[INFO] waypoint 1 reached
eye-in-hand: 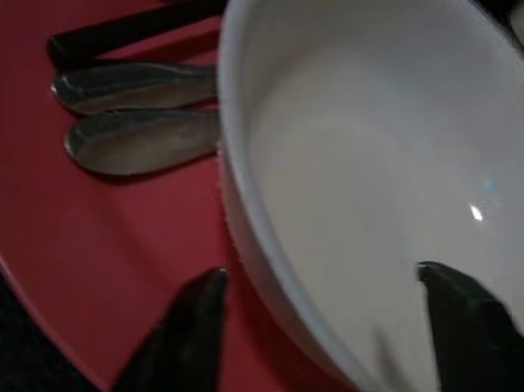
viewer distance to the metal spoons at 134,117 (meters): 0.144
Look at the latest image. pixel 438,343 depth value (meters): 0.096
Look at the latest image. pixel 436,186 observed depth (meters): 0.188
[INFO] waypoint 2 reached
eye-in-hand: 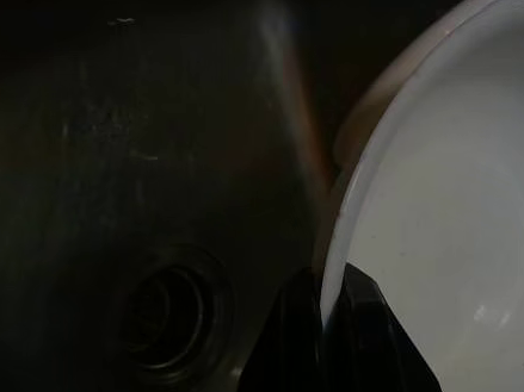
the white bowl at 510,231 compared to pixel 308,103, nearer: white bowl at 510,231
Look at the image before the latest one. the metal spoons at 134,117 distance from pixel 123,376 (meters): 0.088
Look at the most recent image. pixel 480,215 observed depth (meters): 0.140
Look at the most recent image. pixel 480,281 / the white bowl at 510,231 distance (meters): 0.018
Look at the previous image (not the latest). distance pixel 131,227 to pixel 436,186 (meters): 0.118
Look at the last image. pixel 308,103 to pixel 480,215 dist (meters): 0.253
